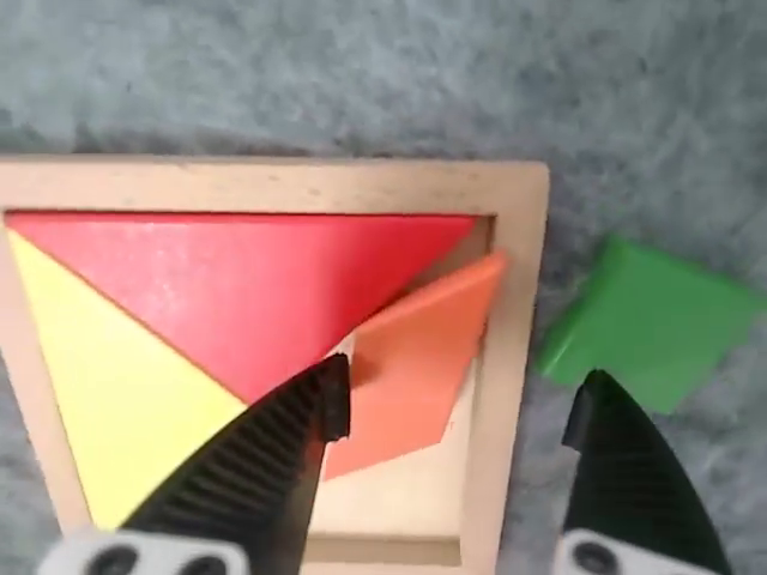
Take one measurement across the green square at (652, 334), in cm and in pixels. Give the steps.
Physical span ≈ 3.6 cm
Edge pixels: (575, 303), (717, 361)
Apparent span = sqrt((717 - 575)^2 + (361 - 303)^2) = 153 px
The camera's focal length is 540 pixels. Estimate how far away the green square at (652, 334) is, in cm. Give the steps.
Depth = focal length * physical span / apparent span = 540 * 3.6 / 153 = 12.7 cm
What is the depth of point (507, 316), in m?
0.12
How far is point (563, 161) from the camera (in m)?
0.12
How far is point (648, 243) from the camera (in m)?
0.12
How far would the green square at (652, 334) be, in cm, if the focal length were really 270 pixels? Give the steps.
Depth = focal length * physical span / apparent span = 270 * 3.6 / 153 = 6.4 cm
